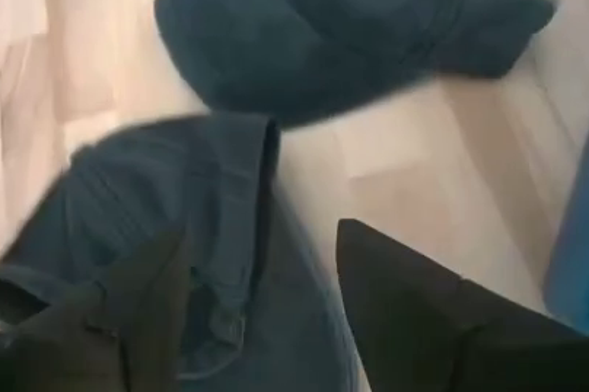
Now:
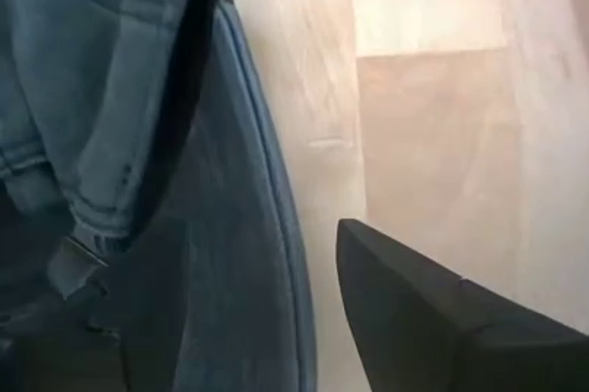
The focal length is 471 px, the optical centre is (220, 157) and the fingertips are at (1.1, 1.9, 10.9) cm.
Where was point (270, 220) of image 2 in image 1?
[318, 286]
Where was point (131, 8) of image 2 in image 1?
[226, 189]
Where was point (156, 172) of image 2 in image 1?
[256, 266]
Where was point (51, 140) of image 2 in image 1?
[195, 258]
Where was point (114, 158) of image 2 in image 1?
[236, 263]
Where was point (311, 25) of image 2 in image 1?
[319, 164]
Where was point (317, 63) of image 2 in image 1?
[327, 185]
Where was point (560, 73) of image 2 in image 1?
[460, 169]
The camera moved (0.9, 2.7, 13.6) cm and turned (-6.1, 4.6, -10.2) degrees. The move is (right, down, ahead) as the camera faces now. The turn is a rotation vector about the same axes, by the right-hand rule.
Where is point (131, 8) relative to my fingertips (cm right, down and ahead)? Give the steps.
Same point in image 1: (226, 189)
Lens distortion: small
Corrected for the turn = (226, 189) rotated by (6.1, -4.6, 10.2) degrees = (187, 136)
Parallax in y = 136 - 8 = 128 px
Pixels from centre = 136 - 157 = -21 px
Depth = (focal length * move down - pixels from centre * move ahead) / parallax = (471 * 2.7 - (-21) * 13.6) / 128 = (1271.7 - (-285.6)) / 128 = 1557.3 / 128 = 12.2 cm
Right of the camera = (x - centre x) * depth / focal length = (131 - 220) * 12.2 / 471 = -2.3 cm
Down from the camera = (y - centre y) * depth / focal length = (8 - 157) * 12.2 / 471 = -3.9 cm
Offset = (right, down, depth) - fingertips = (-2.3, -3.9, 12.2) - (1.1, 1.9, 10.9) = (-3.4, -5.8, 1.3) cm
Between the fingers? no
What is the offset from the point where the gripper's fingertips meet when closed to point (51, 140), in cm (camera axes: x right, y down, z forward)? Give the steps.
Same point in image 1: (195, 258)
Lens distortion: small
Corrected for the turn = (195, 258) rotated by (6.1, -4.6, 10.2) degrees = (145, 198)
Parallax in x = 145 - 51 = 94 px
Pixels from centre = 145 - 220 = -75 px
Depth = (focal length * move right - pixels from centre * move ahead) / parallax = (471 * 0.9 - (-75) * 13.6) / 94 = (423.9 - (-1020)) / 94 = 1443.9 / 94 = 15.4 cm
Right of the camera = (x - centre x) * depth / focal length = (51 - 220) * 15.4 / 471 = -5.5 cm
Down from the camera = (y - centre y) * depth / focal length = (140 - 157) * 15.4 / 471 = -0.6 cm
Offset = (right, down, depth) - fingertips = (-5.5, -0.6, 15.4) - (1.1, 1.9, 10.9) = (-6.6, -2.5, 4.5) cm
Between the fingers? no
